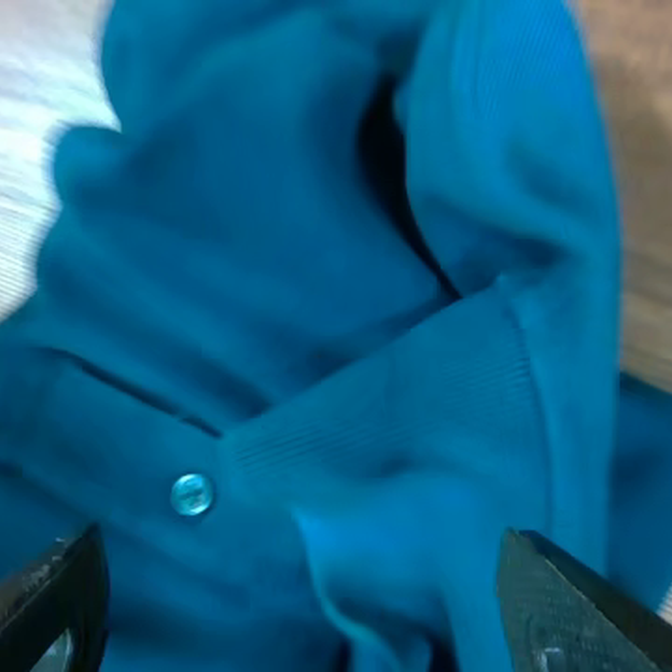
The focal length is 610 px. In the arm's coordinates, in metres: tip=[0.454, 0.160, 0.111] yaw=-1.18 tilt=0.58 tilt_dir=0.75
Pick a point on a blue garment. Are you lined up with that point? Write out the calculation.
Blue garment: pixel (249, 344)
Going straight down, the gripper lands at: (364, 503)
Gap right in the image: about -0.035 m
Gap up in the image: about 0.041 m
Image right, in the arm's axes = (cos(yaw), sin(yaw)) = (cos(-1.18), sin(-1.18)) = (0.381, -0.925)
Image up, in the arm's axes = (-sin(yaw), cos(yaw)) = (0.925, 0.381)
Move = gap right * image right + gap up * image up = -0.035 * (0.381, -0.925) + 0.041 * (0.925, 0.381) = (0.025, 0.048) m
Target = tip + move = (0.454, 0.160) + (0.025, 0.048) = (0.479, 0.208) m
Distance to move = sqrt(0.025^2 + 0.048^2) = 0.054 m
Lined up (within 0.02 m)? 0.054 >= 0.02, so no
